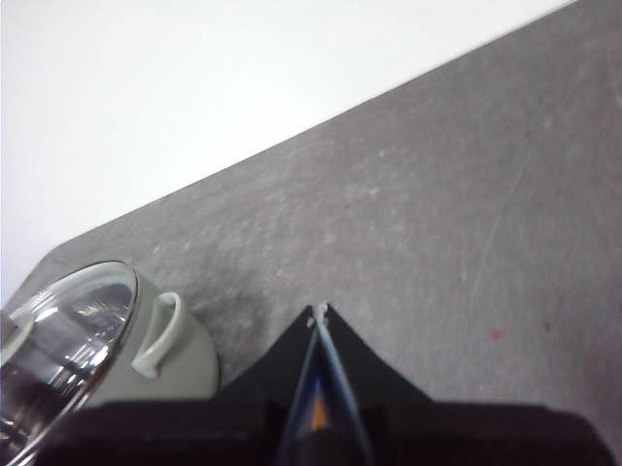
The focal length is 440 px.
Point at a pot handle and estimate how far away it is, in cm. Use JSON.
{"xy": [152, 349], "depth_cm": 34.0}
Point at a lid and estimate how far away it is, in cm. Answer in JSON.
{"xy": [59, 337], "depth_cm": 47.1}
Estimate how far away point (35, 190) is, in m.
0.953
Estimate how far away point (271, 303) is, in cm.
50.6
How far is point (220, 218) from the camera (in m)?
0.731
